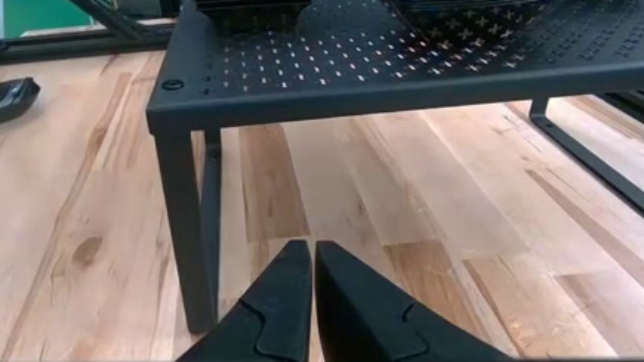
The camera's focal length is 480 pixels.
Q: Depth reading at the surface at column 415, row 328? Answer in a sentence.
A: I'd estimate 2.7 inches.
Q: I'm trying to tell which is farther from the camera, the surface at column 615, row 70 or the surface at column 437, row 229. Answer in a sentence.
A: The surface at column 437, row 229 is deeper.
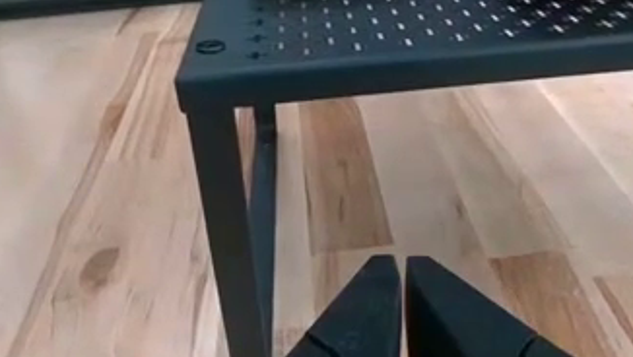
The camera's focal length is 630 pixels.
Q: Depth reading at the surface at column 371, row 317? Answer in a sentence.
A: I'd estimate 3.2 inches.
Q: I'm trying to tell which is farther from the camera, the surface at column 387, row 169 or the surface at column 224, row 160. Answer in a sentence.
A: The surface at column 387, row 169 is deeper.
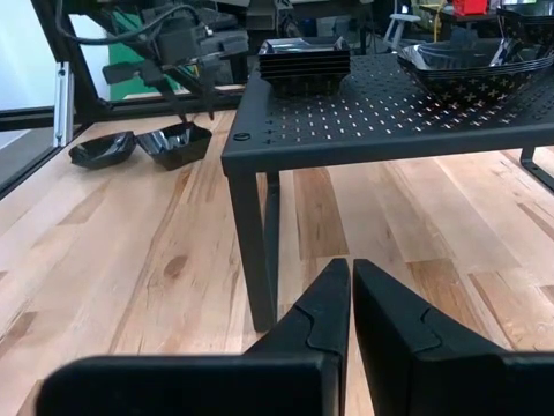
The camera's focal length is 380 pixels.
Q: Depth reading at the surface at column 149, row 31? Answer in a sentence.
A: I'd estimate 17.4 inches.
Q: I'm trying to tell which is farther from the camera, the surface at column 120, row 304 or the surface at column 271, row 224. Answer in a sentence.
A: The surface at column 271, row 224 is deeper.
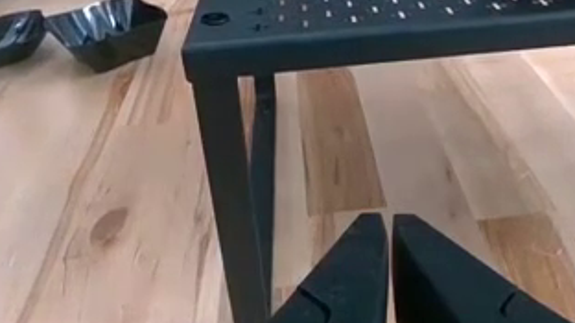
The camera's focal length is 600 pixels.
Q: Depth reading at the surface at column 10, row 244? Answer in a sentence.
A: I'd estimate 13.5 inches.
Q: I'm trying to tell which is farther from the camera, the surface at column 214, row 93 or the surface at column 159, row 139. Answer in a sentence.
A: The surface at column 159, row 139 is deeper.
